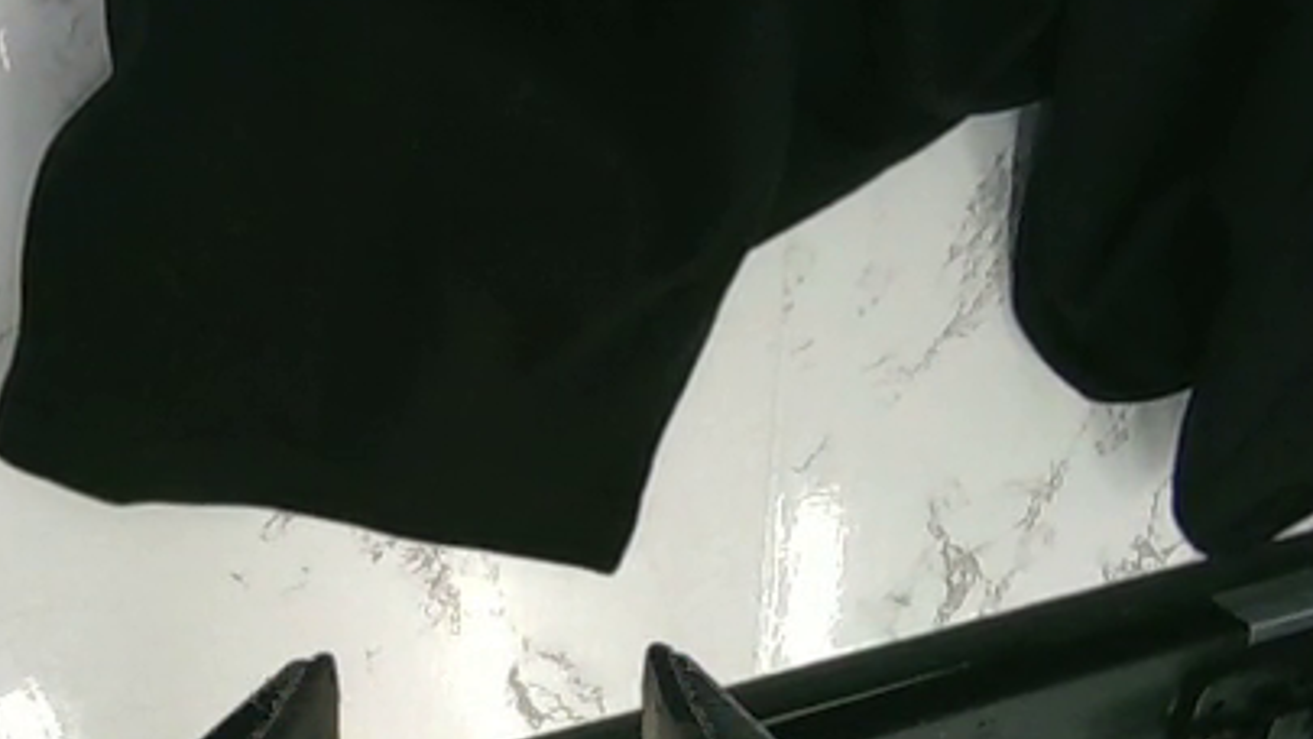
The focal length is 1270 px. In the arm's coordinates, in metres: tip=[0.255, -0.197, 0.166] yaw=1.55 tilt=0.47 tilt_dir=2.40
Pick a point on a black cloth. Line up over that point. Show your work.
Black cloth: pixel (497, 34)
Spot straight below the gripper: (286, 300)
Gap right in the image ≈ 0.039 m
Gap up in the image ≈ 0.052 m
Image right, in the arm's axes = (cos(yaw), sin(yaw)) = (cos(1.55), sin(1.55)) = (0.021, 1.000)
Image up, in the arm's axes = (-sin(yaw), cos(yaw)) = (-1.000, 0.021)
Move = gap right × image right + gap up × image up = 0.039 × (0.021, 1.000) + 0.052 × (-1.000, 0.021) = (-0.051, 0.040) m
Goal = tip + move = (0.255, -0.197) + (-0.051, 0.040) = (0.204, -0.157) m
Distance to move = √((-0.051)² + 0.040²) = 0.065 m
Lined up already (within 0.02 m)? 0.065 ≥ 0.02, so no
